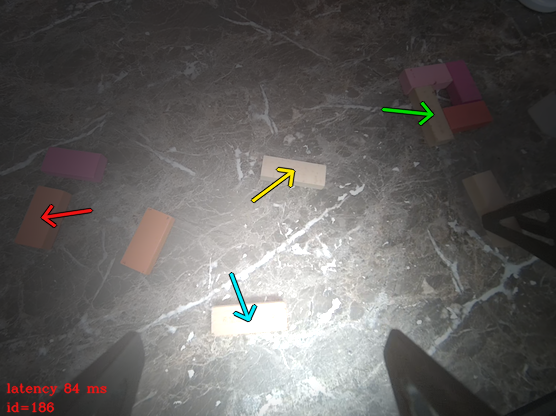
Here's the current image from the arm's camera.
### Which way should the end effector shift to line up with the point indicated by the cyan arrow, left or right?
left

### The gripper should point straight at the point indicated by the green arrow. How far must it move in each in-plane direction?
right 21.7 centimetres and up 4.0 centimetres

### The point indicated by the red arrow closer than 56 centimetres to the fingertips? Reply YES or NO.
YES

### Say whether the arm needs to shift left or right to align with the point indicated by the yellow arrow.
right

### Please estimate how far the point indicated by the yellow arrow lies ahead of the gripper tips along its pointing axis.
21.0 centimetres

